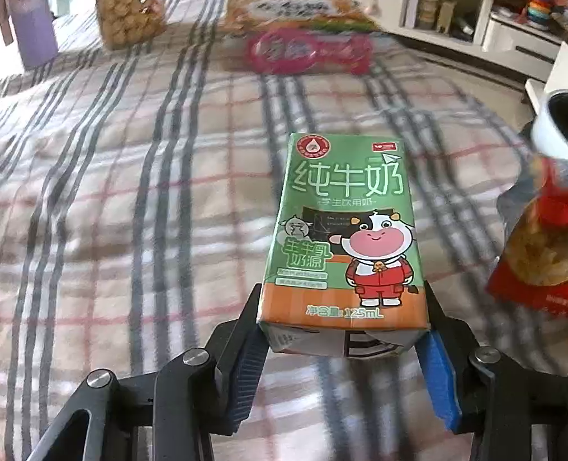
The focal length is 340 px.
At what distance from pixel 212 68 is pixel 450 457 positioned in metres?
0.324

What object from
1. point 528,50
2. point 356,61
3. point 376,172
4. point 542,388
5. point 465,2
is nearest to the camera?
point 542,388

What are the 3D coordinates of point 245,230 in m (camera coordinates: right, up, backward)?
(-0.019, 0.000, -0.170)

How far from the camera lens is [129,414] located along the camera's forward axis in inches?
2.82

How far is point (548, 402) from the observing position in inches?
2.18

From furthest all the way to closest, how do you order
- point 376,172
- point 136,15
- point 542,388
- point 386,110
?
point 136,15 → point 386,110 → point 376,172 → point 542,388

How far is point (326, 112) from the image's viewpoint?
220 millimetres

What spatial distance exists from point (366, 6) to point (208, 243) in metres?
1.672

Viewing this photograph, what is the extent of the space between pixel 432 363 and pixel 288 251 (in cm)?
5.3

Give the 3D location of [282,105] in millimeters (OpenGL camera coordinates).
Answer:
(-3, 87, -231)

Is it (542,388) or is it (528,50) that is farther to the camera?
(528,50)

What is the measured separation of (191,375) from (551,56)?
5.848ft

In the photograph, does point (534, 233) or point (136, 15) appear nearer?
point (534, 233)

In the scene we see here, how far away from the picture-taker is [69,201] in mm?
184

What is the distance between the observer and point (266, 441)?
0.364 feet

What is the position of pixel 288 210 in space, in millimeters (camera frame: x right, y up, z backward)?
(2, 6, -114)

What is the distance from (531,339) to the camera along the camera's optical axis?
0.123 m

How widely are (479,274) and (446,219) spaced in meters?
0.037

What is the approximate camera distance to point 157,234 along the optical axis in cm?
16.9

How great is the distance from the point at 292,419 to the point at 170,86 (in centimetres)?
26.4

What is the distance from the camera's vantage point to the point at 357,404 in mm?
115

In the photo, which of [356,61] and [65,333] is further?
[356,61]

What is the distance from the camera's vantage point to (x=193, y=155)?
0.203 m
